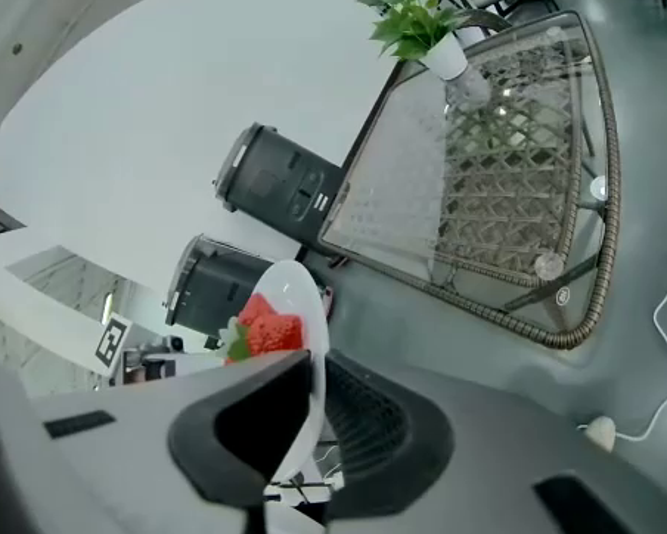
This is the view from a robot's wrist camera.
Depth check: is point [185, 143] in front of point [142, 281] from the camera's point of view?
Yep
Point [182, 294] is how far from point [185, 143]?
4.1 feet
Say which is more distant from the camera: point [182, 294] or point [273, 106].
Point [273, 106]
